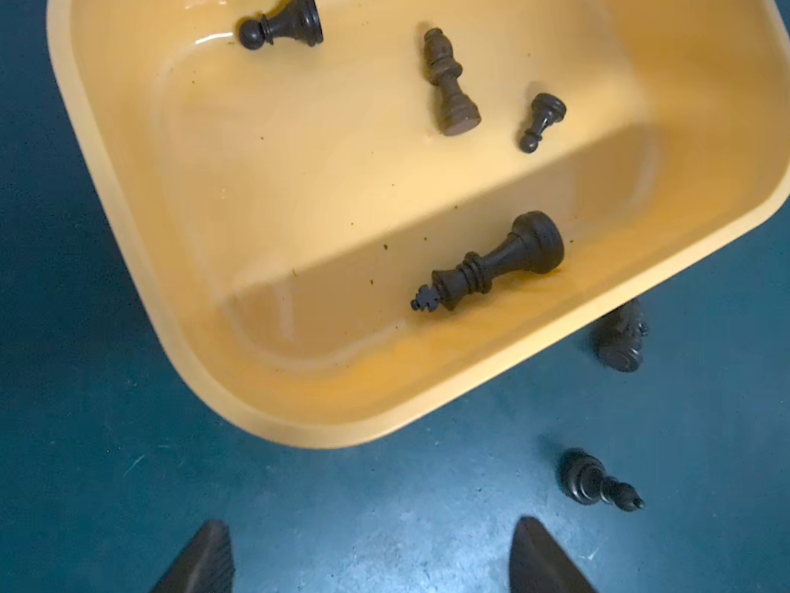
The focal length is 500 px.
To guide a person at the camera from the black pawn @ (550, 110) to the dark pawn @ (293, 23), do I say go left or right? left
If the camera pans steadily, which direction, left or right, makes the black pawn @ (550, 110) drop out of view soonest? left
